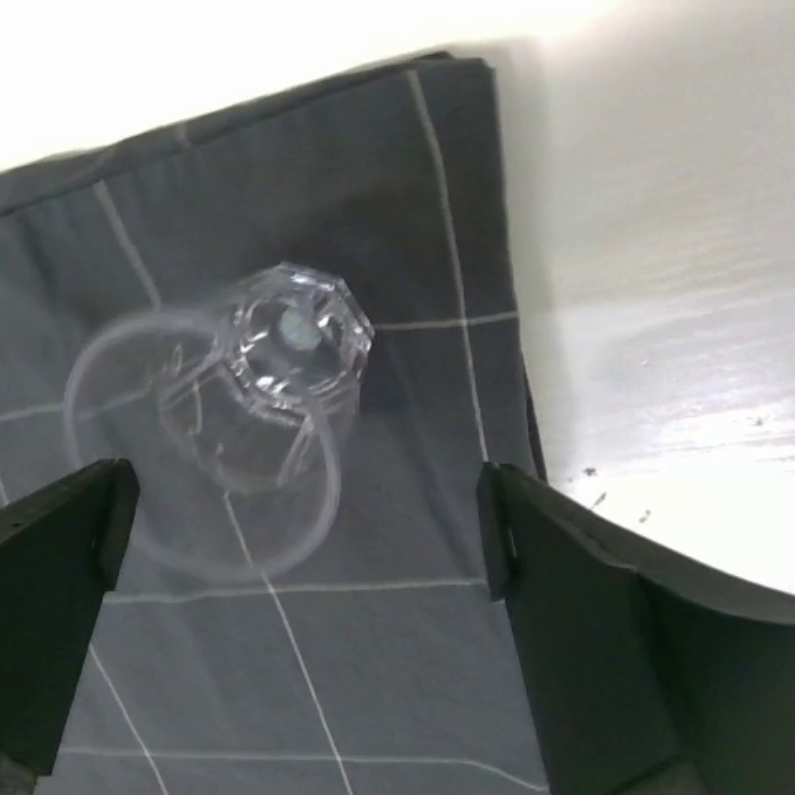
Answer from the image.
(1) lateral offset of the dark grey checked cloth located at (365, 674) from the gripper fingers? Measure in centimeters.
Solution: right 1.9 cm
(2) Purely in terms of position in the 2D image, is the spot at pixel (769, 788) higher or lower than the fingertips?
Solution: lower
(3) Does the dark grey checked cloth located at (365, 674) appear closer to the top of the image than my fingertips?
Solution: no
